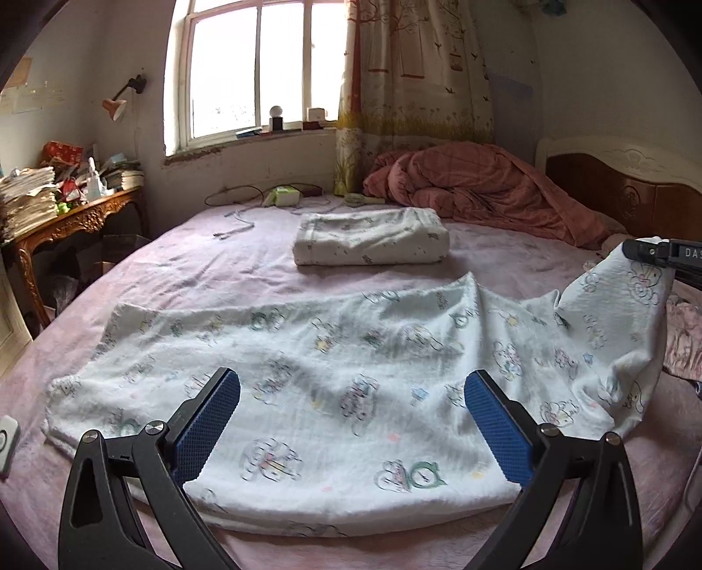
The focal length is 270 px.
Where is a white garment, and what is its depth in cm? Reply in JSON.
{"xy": [393, 236], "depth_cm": 51.1}
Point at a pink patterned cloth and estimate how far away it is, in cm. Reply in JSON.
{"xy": [471, 183], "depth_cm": 89.4}
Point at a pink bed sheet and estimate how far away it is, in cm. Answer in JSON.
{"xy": [188, 268], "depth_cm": 52.6}
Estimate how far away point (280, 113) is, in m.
1.091
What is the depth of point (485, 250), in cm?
61.9
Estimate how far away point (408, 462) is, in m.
0.177
